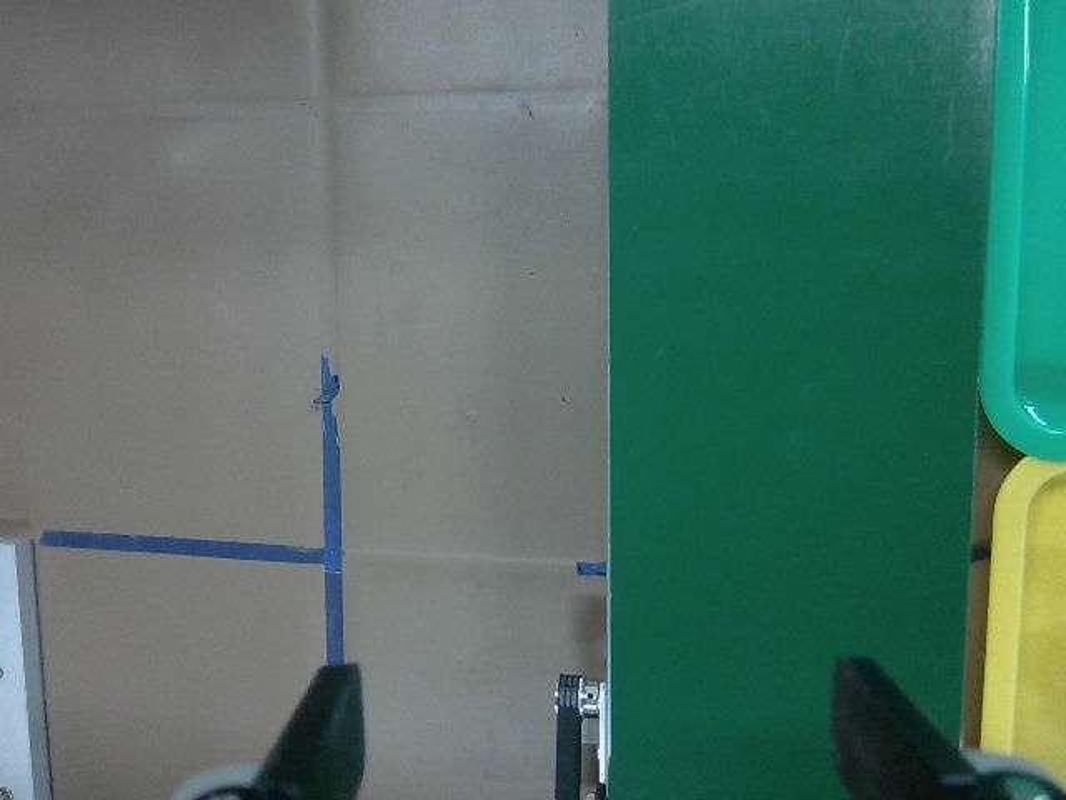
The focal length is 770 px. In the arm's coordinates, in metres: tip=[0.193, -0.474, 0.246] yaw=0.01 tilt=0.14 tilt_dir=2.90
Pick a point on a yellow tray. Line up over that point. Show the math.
Yellow tray: at (1023, 715)
Spot straight below the gripper: (621, 512)
Gap right in the image ≈ 0.197 m
Gap up in the image ≈ -0.117 m
Image right, in the arm's axes = (cos(yaw), sin(yaw)) = (cos(0.01), sin(0.01)) = (1.000, 0.010)
Image up, in the arm's axes = (-sin(yaw), cos(yaw)) = (-0.010, 1.000)
Move = gap right · image right + gap up · image up = 0.197 · (1.000, 0.010) + (-0.117) · (-0.010, 1.000) = (0.198, -0.115) m
New position = tip + move = (0.193, -0.474) + (0.198, -0.115) = (0.391, -0.589) m
Distance to move = √(0.198² + (-0.115)²) = 0.229 m
Lined up already (within 0.02 m)? 0.229 ≥ 0.02, so no
